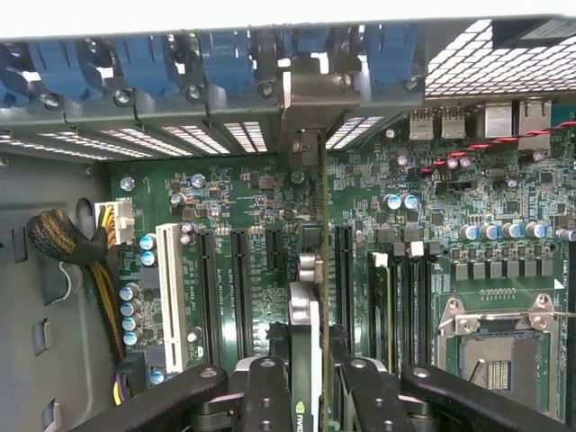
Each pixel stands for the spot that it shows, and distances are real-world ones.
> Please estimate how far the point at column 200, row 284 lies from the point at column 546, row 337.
Looks like 21.7 centimeters.
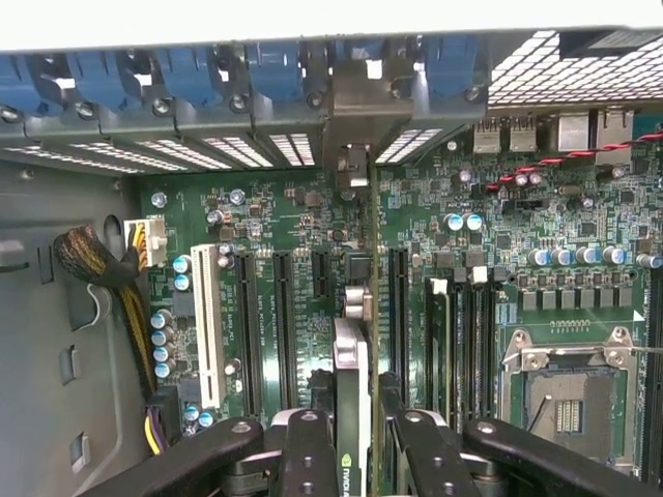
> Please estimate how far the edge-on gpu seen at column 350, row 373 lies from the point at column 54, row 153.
Looks like 11.9 centimeters.
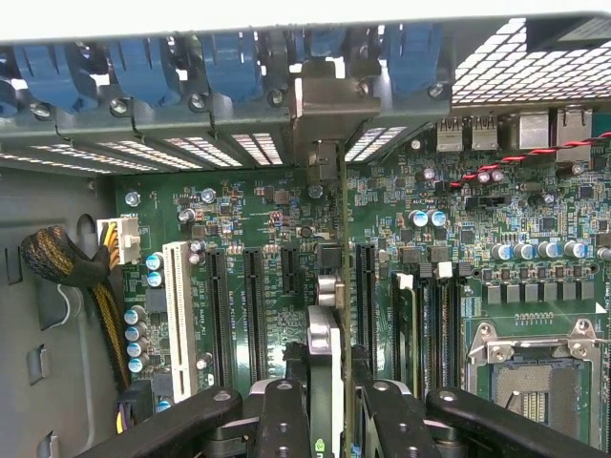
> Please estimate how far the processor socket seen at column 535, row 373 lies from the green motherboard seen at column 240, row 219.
Looks like 18.9 centimeters.
